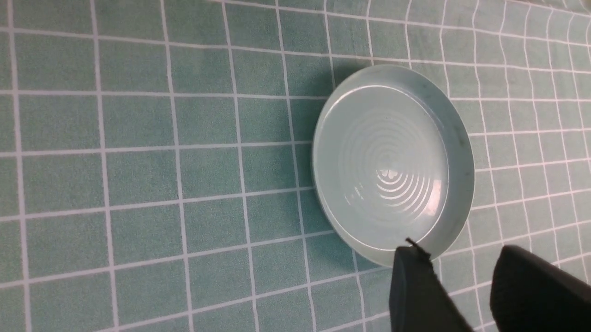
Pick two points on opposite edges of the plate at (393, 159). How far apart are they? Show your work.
Real span ≈ 16.3 cm
Opposite edges: (372, 66), (407, 237)
Span in the image = √((407 - 372)² + (237 - 66)²) = 175 px
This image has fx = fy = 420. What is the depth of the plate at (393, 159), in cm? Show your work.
Depth = focal length · real span / span in the image = 420 · 16.3 / 175 = 39.1 cm
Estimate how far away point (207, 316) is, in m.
0.306
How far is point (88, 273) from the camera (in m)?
0.273
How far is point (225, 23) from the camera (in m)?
0.343
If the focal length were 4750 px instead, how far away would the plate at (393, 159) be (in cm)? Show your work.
Depth = focal length · real span / span in the image = 4750 · 16.3 / 175 = 442.4 cm
